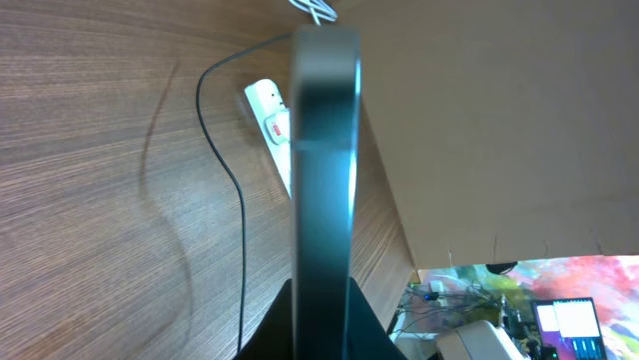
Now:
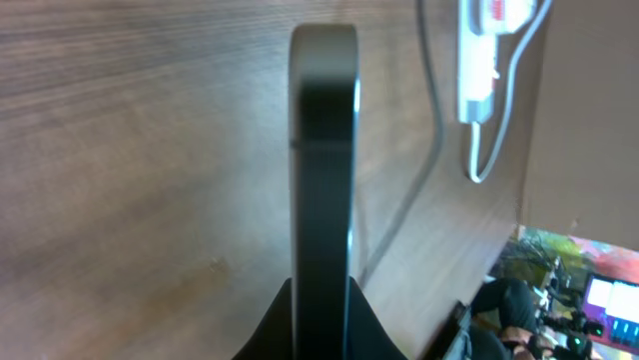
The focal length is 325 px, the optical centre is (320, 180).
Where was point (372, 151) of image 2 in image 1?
[204, 233]
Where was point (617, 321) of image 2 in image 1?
[574, 341]
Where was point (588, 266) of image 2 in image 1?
[530, 295]
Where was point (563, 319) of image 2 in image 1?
[525, 353]
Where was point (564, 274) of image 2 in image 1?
[513, 310]
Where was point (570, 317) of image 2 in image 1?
[527, 349]
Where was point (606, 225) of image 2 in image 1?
[469, 249]
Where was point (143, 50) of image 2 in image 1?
[13, 205]
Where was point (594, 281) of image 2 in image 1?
[538, 308]
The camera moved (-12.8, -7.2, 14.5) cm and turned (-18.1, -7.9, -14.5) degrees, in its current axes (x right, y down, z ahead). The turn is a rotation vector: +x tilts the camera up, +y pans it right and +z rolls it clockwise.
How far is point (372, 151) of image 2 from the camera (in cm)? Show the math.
In image 1: (204, 233)
Lens distortion: small
Corrected for the turn = (204, 233) rotated by (18.1, 7.9, 14.5) degrees = (255, 106)
Shift in x = 255 - 372 = -117 px
Pixels from centre = 255 - 320 = -65 px
Depth = (focal length · move right - pixels from centre · move ahead) / shift = (325 · (-12.8) - (-65) · 14.5) / (-117) = (-4160 - (-942.5)) / (-117) = -3217.5 / (-117) = 27.5 cm
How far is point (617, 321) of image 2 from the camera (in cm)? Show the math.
In image 1: (574, 341)
Lens distortion: small
Corrected for the turn = (574, 341) rotated by (18.1, 7.9, 14.5) degrees = (577, 298)
Shift in x = 577 - 617 = -40 px
Pixels from centre = 577 - 320 = 257 px
Depth = (focal length · move right - pixels from centre · move ahead) / shift = (325 · (-12.8) - 257 · 14.5) / (-40) = (-4160 - 3726.5) / (-40) = -7886.5 / (-40) = 197.2 cm
